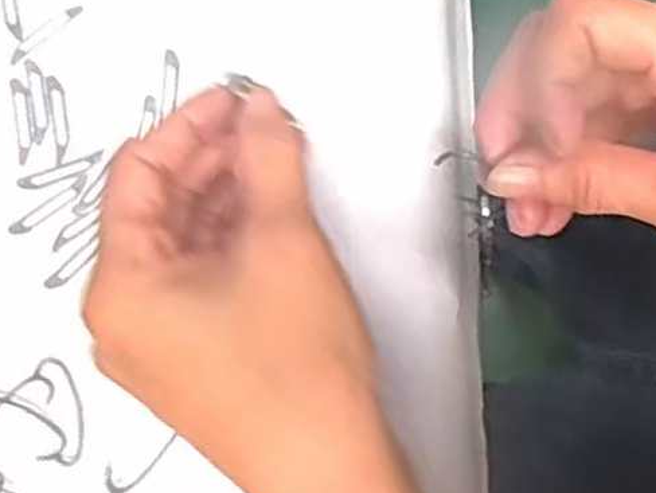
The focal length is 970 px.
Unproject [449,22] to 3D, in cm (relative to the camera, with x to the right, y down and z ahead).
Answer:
(5.0, -9.2, 39.1)

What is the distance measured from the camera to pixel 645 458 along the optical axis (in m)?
0.39

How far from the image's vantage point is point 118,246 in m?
0.26

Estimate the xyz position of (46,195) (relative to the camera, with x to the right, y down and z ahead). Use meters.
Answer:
(-0.102, -0.020, 0.380)

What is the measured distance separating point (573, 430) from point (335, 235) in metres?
0.17

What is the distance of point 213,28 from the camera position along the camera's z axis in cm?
37.7

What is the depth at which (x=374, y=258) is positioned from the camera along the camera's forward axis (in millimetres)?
349

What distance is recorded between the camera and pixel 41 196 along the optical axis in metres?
0.38

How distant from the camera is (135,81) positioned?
378 mm

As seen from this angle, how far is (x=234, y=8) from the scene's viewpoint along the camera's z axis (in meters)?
0.38

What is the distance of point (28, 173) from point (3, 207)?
1.5cm

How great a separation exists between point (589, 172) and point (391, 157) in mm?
120

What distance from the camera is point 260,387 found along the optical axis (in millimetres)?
241

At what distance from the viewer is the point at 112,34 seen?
38.1 centimetres

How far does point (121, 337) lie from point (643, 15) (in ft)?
0.51

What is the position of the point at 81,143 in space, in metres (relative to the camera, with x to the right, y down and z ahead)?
(-0.091, -0.040, 0.379)
